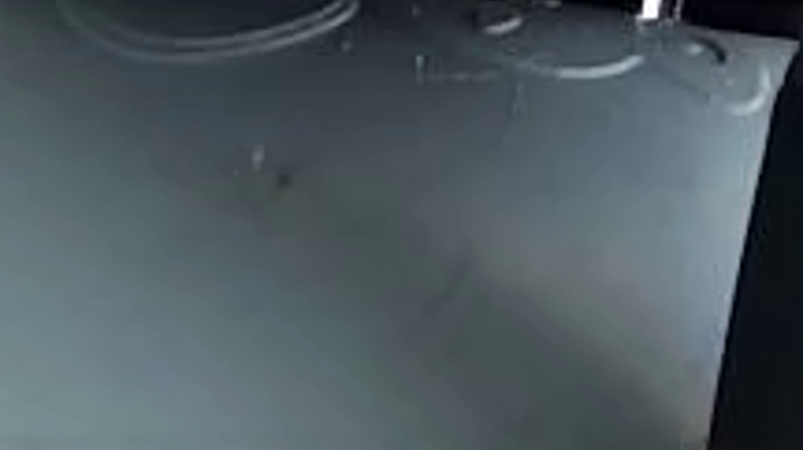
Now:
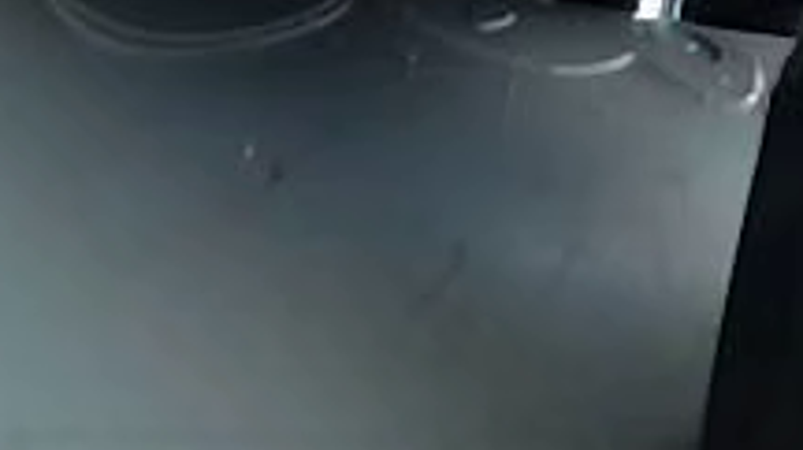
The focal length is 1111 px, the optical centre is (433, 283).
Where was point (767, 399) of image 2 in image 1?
on the gripper
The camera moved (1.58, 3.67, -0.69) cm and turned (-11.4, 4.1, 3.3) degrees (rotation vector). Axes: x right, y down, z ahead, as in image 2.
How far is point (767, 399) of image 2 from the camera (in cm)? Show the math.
Match in image 1: it moves with the camera, so can't triangulate
Depth by eye ~ 6.0 cm
